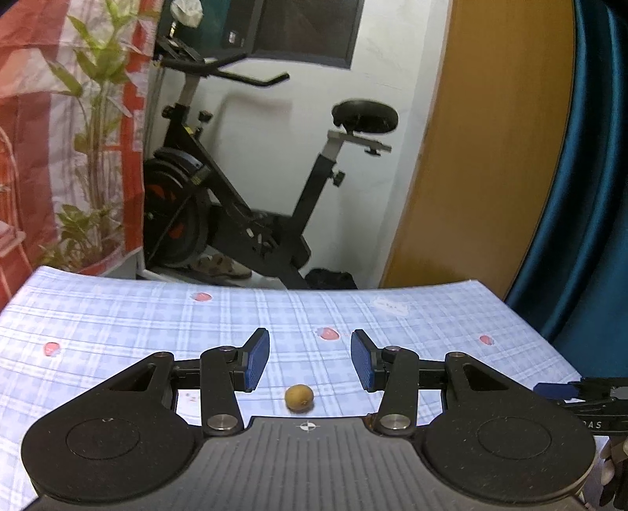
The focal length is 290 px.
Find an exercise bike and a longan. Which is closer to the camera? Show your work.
Exercise bike: pixel (236, 220), depth ≈ 82.2 cm
Longan: pixel (299, 398), depth ≈ 23.9 cm
Compare the depths: 23.9 < 82.2
Closer to the camera: longan
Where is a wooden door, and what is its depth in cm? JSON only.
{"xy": [491, 157], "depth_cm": 45.9}
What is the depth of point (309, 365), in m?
0.297
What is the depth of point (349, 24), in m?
0.890
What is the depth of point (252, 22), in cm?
91.7
